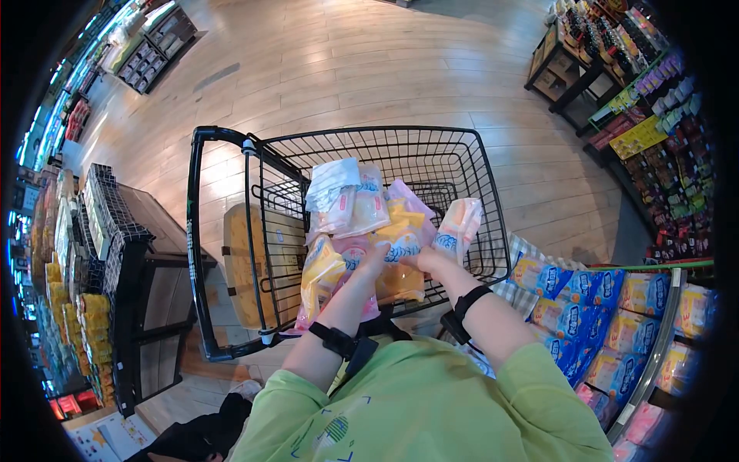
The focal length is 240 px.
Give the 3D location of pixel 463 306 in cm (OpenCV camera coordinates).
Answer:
(14.9, 11.8, 35.5)

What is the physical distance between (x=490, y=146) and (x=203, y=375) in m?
3.047

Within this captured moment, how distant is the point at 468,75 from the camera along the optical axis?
1620mm

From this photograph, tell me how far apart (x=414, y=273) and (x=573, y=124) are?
9.097 ft

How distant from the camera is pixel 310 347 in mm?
336

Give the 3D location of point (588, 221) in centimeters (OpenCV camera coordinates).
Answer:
(196.7, -11.8, 147.8)

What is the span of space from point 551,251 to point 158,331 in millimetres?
2951

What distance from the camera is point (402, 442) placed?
16.5 centimetres

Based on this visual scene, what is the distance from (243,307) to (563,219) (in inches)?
80.46

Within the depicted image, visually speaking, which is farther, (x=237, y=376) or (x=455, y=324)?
(x=237, y=376)

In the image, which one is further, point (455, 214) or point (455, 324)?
point (455, 214)

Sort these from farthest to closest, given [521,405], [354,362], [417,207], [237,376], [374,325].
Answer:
1. [237,376]
2. [417,207]
3. [374,325]
4. [354,362]
5. [521,405]

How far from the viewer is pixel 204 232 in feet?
5.324

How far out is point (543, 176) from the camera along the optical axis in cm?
148.8

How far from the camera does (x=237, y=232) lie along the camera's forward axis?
571 mm

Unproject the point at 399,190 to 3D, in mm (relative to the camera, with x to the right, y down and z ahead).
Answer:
(75, -122, 649)

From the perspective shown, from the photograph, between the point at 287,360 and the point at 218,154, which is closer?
the point at 287,360

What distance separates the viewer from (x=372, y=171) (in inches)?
25.82

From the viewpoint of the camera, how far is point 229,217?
0.545 meters

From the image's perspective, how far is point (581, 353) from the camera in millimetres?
587

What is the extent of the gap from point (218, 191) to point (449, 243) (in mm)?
1754

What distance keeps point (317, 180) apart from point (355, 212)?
0.149m

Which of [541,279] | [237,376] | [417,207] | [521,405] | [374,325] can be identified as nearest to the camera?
[521,405]
